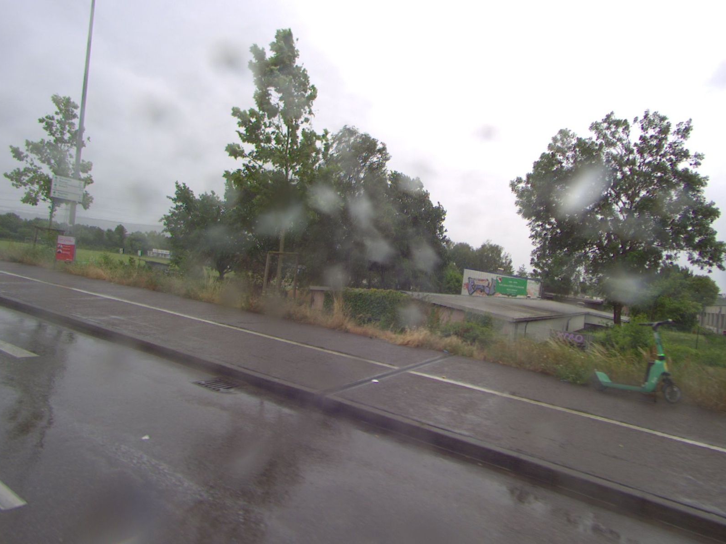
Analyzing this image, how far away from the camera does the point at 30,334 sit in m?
7.30

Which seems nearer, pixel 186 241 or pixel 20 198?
pixel 20 198

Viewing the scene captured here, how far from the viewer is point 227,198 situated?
55305mm

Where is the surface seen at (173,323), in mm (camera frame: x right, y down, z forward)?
(-3660, 961, 8869)

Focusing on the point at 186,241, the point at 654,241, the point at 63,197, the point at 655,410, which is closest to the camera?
the point at 655,410

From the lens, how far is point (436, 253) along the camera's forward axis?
58.8m

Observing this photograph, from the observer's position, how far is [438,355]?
8.39 metres

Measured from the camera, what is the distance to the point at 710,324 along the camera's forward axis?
222 feet

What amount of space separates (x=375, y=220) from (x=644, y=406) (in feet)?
136

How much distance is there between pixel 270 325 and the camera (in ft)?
32.2

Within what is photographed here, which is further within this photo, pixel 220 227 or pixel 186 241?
pixel 186 241

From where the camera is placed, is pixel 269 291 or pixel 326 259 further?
pixel 326 259

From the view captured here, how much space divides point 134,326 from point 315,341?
10.5 feet

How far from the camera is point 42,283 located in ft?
42.6

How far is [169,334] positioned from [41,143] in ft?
56.7

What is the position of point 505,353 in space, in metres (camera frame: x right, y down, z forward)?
(2.73, 1.50, 8.35)

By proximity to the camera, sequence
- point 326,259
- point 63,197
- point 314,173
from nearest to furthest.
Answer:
point 314,173, point 63,197, point 326,259

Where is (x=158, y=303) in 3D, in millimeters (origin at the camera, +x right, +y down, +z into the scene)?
(-5121, 759, 11533)

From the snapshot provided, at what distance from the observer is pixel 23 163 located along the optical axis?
1965 centimetres

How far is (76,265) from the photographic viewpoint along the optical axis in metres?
16.4

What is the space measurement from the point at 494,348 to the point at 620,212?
30.6m

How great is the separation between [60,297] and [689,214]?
113 ft

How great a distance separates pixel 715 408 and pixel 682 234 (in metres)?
26.1
